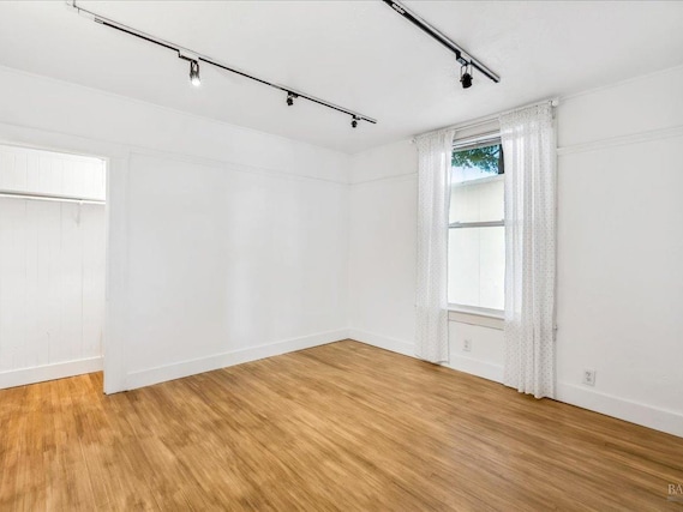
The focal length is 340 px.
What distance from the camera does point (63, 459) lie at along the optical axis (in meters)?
2.21

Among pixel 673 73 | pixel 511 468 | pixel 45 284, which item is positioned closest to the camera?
pixel 511 468

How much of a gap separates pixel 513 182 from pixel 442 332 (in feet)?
6.02

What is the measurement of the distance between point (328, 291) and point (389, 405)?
88.5 inches

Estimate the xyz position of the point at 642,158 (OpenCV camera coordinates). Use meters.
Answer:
(2.45, -0.79, 2.85)

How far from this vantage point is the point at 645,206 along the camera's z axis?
2833 mm

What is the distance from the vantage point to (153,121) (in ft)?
11.3

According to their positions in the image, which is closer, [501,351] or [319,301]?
[501,351]

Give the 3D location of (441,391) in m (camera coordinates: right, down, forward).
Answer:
(0.97, 1.33, 3.38)

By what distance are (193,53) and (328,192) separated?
2.77 meters

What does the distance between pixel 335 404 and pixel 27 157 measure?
3829 millimetres

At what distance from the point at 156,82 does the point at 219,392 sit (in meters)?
2.87

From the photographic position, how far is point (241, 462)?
2.23 meters

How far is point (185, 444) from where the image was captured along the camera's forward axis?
242cm

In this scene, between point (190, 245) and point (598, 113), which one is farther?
point (190, 245)

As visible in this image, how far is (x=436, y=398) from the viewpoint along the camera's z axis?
3.22m

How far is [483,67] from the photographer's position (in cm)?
269

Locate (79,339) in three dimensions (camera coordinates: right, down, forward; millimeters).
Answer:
(-2871, 922, 3731)

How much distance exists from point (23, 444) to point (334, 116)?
3.82m

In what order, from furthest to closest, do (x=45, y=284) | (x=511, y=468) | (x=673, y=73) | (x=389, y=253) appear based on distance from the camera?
(x=389, y=253) > (x=45, y=284) > (x=673, y=73) > (x=511, y=468)

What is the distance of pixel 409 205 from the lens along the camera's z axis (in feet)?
15.0

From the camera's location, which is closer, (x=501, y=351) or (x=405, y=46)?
(x=405, y=46)

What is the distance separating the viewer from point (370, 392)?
3.34 metres
